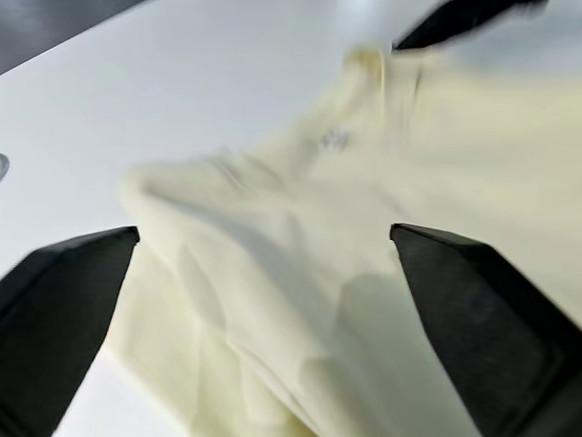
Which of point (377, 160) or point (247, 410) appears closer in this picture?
point (247, 410)

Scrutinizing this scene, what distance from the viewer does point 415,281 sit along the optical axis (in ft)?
0.29

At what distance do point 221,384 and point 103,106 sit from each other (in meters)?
0.31

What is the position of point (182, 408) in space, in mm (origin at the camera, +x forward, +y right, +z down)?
(126, -48, 85)

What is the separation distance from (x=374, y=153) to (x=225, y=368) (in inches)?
6.81

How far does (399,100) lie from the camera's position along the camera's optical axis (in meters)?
0.25

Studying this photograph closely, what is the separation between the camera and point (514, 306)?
0.05m

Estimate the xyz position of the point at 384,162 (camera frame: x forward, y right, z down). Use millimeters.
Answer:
(210, 67, -40)

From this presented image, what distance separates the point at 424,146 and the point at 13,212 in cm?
32.2

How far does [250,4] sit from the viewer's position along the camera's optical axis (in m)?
0.44

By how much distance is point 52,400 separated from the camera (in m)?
0.06

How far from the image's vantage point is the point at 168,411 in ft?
0.41

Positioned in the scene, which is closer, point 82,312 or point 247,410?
point 82,312

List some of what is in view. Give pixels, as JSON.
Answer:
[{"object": "cloth", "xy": [364, 224]}]

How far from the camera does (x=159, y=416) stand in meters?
0.13

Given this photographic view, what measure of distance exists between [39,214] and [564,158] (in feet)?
1.21

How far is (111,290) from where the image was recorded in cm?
8.4

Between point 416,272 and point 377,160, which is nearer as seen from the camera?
point 416,272
